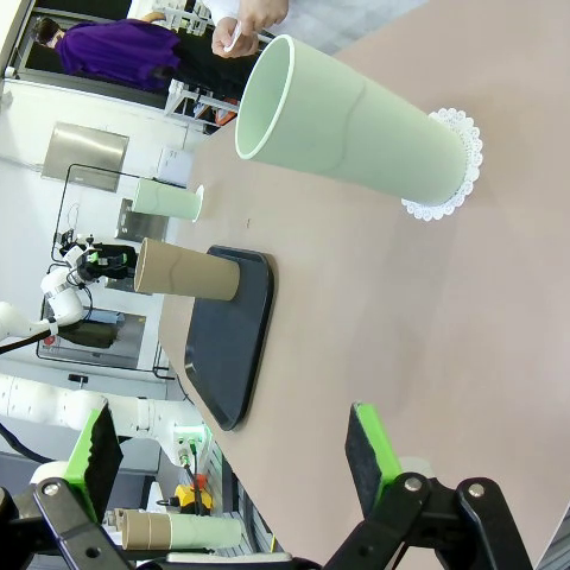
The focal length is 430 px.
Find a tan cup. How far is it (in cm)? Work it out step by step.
Location: (171, 270)
Edge pixels: (183, 294), (192, 251)
Span in pixels = √((192 − 183)² + (294 − 251)²) = 44 px
True span ≈ 6.8 cm
Depth = focal length × true span ÷ span in pixels = 430 × 6.8 ÷ 44 = 66.5 cm
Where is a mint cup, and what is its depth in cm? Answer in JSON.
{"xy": [314, 118], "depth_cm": 22.9}
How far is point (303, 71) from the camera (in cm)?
21.5
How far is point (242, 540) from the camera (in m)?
0.822
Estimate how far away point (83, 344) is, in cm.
435.1
